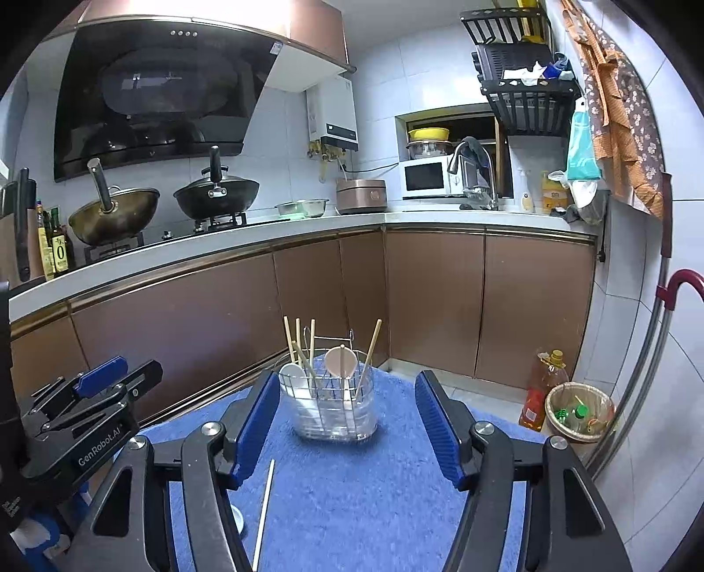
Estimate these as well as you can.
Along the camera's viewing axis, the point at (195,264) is 54.7 cm out.
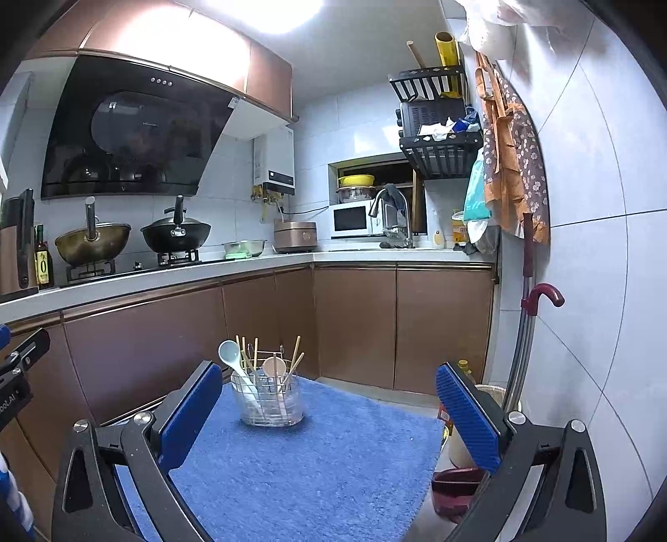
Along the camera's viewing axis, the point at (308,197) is 188.2 cm out.
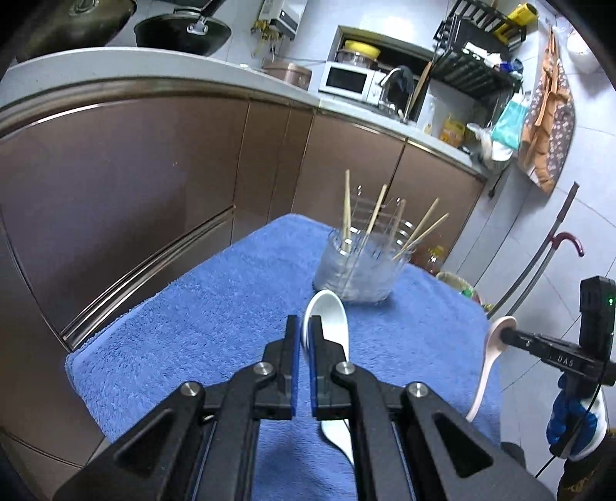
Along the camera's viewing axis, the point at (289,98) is 64.9 cm out.
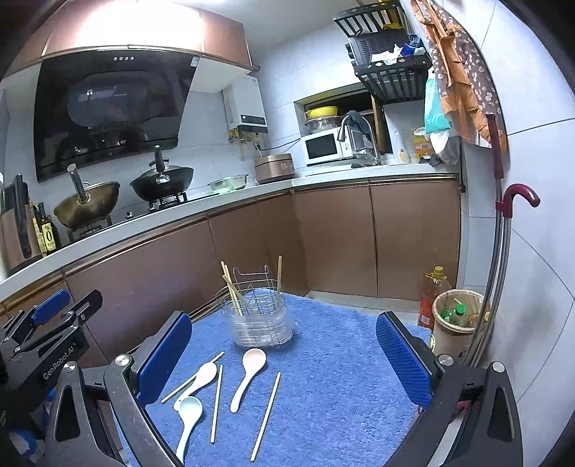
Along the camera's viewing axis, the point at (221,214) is 83.6 cm out.
